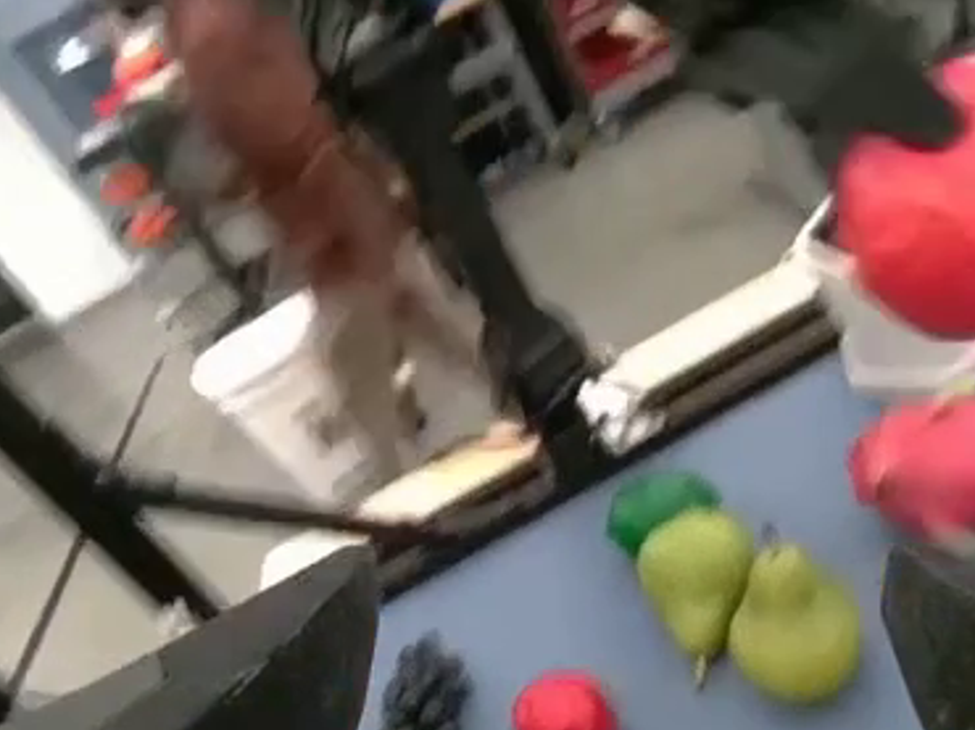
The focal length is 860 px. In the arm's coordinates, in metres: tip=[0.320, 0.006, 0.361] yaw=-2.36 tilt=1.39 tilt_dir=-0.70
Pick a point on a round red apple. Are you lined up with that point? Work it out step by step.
Round red apple: at (562, 712)
Where the gripper would land if lowered straight down: below the picture
Error right in the picture ~ -0.158 m
Error up in the picture ~ 0.264 m
Picture right, in the arm's axes = (cos(yaw), sin(yaw)) = (cos(-2.36), sin(-2.36)) = (-0.710, -0.704)
Picture up, in the arm's axes = (-sin(yaw), cos(yaw)) = (0.704, -0.710)
Move = error right * picture right + error up * picture up = -0.158 * (-0.710, -0.704) + 0.264 * (0.704, -0.710) = (0.298, -0.076) m
Target = tip + move = (0.320, 0.006) + (0.298, -0.076) = (0.618, -0.070) m
Distance to move = sqrt(0.298**2 + (-0.076)**2) = 0.308 m
Lined up (within 0.02 m)? 0.308 >= 0.02, so no
